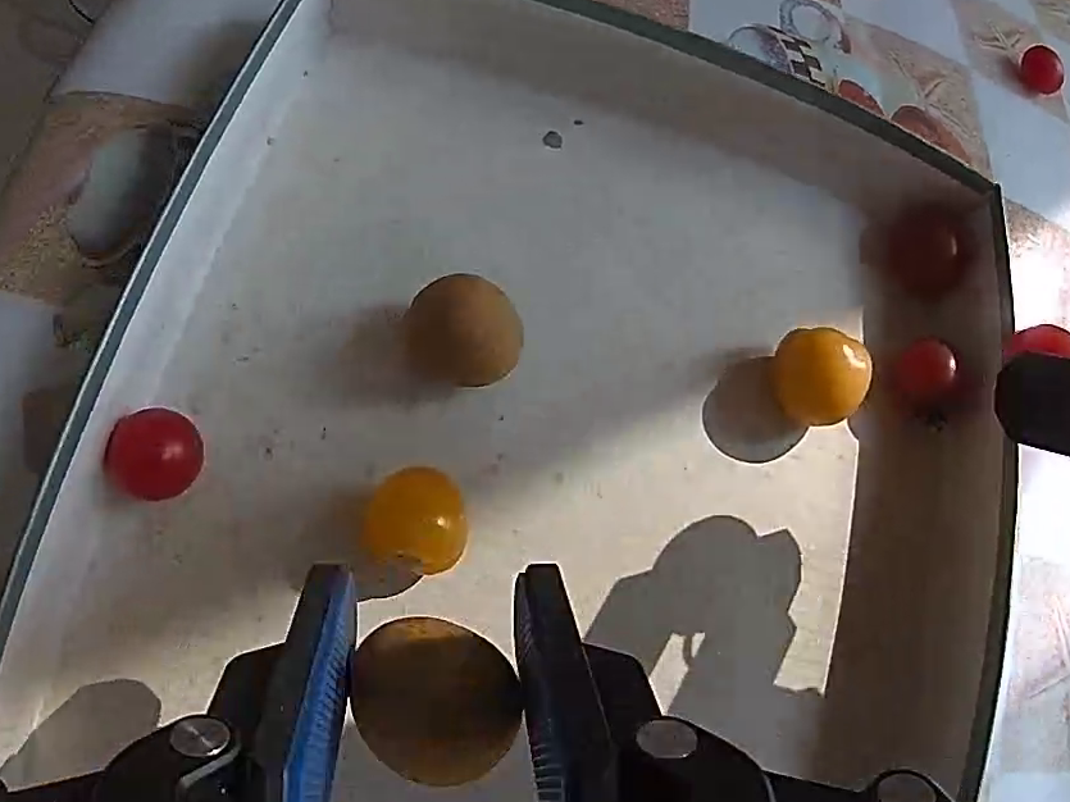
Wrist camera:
which farther the white tray or the tan round fruit at <431, 692> = the white tray
estimated depth of the brown round fruit at <467, 333> = 16.6 cm
width of the brown round fruit at <467, 333> in scene = 2.6 cm
3D distance between the brown round fruit at <467, 333> and the white tray at <666, 200> = 8.3 cm
